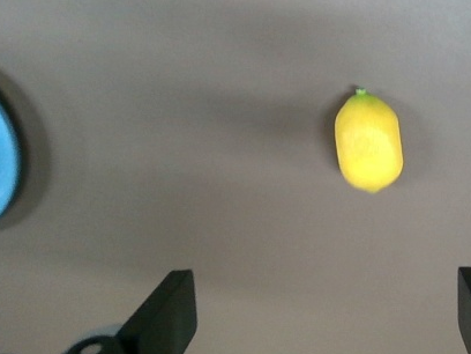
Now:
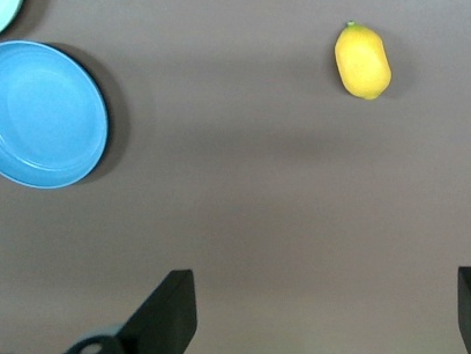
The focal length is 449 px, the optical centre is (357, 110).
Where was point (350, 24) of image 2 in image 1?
[360, 93]
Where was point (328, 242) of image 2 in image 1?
[290, 341]
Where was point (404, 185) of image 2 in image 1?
[395, 289]
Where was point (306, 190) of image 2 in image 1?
[272, 278]
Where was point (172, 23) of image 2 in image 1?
[123, 49]
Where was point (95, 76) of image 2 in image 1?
[9, 101]
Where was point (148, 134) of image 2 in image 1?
[75, 184]
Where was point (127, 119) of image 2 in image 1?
[48, 161]
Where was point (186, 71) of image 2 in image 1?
[134, 112]
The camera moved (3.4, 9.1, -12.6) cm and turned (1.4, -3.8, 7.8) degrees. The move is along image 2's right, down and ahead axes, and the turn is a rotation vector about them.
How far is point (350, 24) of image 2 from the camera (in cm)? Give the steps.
In image 1: (360, 93)
Lens distortion: small
Corrected for the turn = (360, 93) rotated by (-1.4, 3.8, -7.8) degrees = (388, 102)
Shift in y = 102 - 24 = 78 px
Pixels from centre = 102 - 110 = -8 px
Depth = (focal length × move down - pixels from centre × move ahead) / shift = (449 × 9.1 - (-8) × (-12.6)) / 78 = (4085.9 - 100.8) / 78 = 3985.1 / 78 = 51.1 cm
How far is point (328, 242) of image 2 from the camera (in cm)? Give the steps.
In image 1: (290, 341)
Lens distortion: small
Corrected for the turn = (290, 341) rotated by (-1.4, 3.8, -7.8) degrees = (352, 359)
Shift in y = 359 - 242 = 117 px
Pixels from centre = 359 - 110 = 249 px
Depth = (focal length × move down - pixels from centre × move ahead) / shift = (449 × 9.1 - 249 × (-12.6)) / 117 = (4085.9 - (-3137.4)) / 117 = 7223.3 / 117 = 61.7 cm
